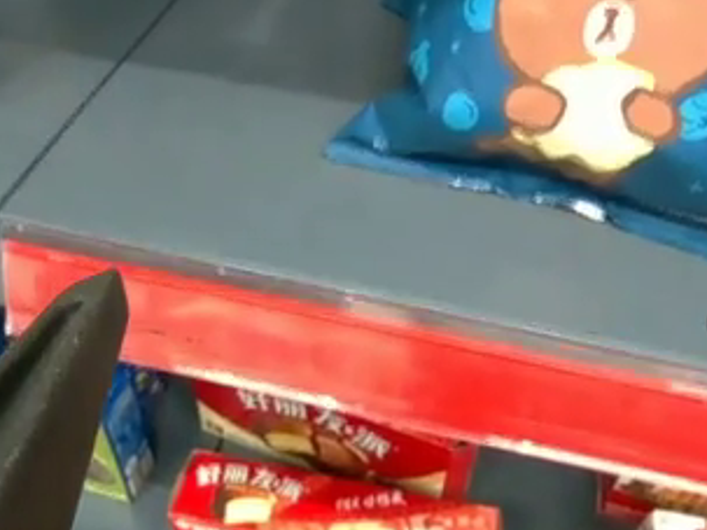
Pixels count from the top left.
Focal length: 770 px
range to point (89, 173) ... 0.34 metres
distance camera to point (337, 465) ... 0.63 metres
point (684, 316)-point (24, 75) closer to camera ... Point (684, 316)
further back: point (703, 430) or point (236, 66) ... Point (236, 66)
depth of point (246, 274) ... 0.30 metres
